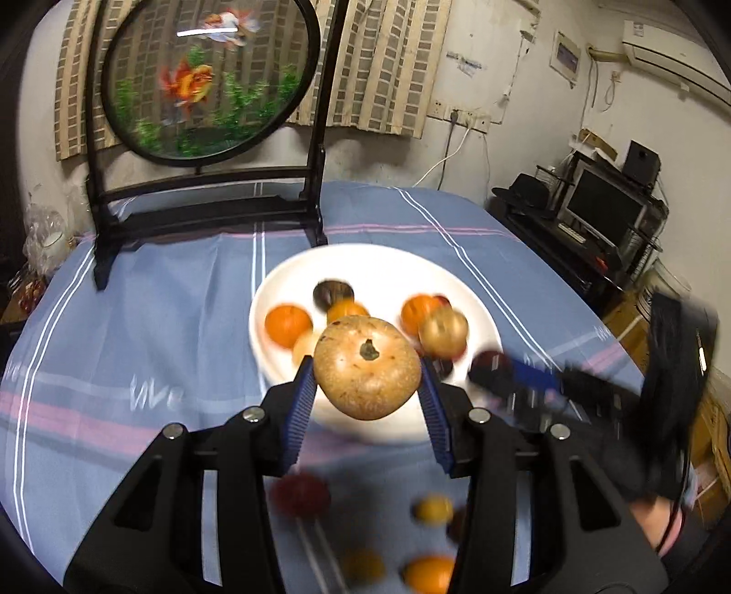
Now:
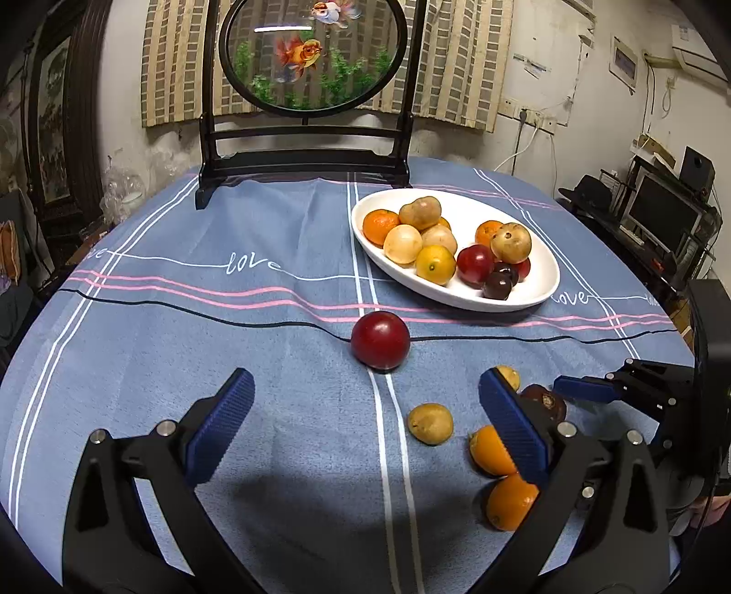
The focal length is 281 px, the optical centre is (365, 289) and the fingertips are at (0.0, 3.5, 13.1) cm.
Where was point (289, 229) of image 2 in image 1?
[187, 330]
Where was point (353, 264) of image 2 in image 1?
[260, 380]
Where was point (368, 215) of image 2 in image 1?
[269, 315]
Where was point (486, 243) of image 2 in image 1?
[414, 328]
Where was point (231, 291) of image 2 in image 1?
[140, 426]
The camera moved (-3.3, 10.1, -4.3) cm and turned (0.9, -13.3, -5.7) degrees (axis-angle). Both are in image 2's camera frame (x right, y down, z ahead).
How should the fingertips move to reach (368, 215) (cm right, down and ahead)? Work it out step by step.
In image 1: (269, 315)
Lens distortion: small
Corrected for the turn = (269, 315) rotated by (-0.9, 13.3, 5.7) degrees = (335, 312)
Shift in y = 312 − 215 = 97 px
Pixels from centre = 312 − 289 = 23 px
Depth = (focal length × move down − pixels from centre × move ahead) / shift = (281 × 10.1 − 23 × (-4.3)) / 97 = (2838.1 − (-98.9)) / 97 = 2937 / 97 = 30.3 cm
Right of the camera = (x − centre x) × depth / focal length = (368 − 365) × 30.3 / 281 = 0.3 cm
Down from the camera = (y − centre y) × depth / focal length = (215 − 289) × 30.3 / 281 = -8.0 cm
Offset = (right, down, depth) − fingertips = (0.3, -8.0, 30.3) − (0.0, 3.5, 13.1) = (0.3, -11.5, 17.2) cm
Would closing now pinch that exact spot? no
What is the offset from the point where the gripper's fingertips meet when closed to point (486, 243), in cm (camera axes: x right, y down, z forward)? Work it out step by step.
In image 1: (414, 328)
Lens distortion: small
Corrected for the turn = (414, 328) rotated by (-0.9, 13.3, 5.7) degrees = (481, 344)
Shift in y = 344 − 243 = 101 px
Pixels from centre = 344 − 289 = 55 px
Depth = (focal length × move down − pixels from centre × move ahead) / shift = (281 × 10.1 − 55 × (-4.3)) / 101 = (2838.1 − (-236.5)) / 101 = 3074.6 / 101 = 30.4 cm
Right of the camera ≈ 14.2 cm
Down from the camera ≈ -5.4 cm
Offset = (right, down, depth) − fingertips = (14.2, -5.4, 30.4) − (0.0, 3.5, 13.1) = (14.2, -8.9, 17.3) cm
Would closing now pinch that exact spot? no
